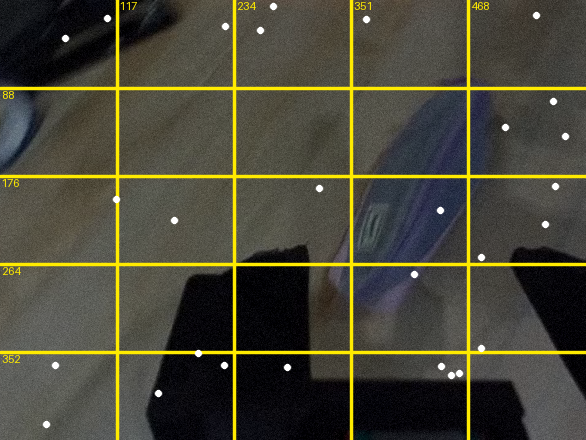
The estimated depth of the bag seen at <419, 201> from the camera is 13.6 inches.
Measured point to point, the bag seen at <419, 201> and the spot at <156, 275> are 9.5 inches apart.
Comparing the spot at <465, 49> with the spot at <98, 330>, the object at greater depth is the spot at <465, 49>.
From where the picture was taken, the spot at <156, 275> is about 16.2 inches away.
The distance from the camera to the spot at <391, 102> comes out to 17.9 inches.
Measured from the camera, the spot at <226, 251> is 16.4 inches away.
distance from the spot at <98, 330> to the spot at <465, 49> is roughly 18.1 inches
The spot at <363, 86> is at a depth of 18.1 inches.
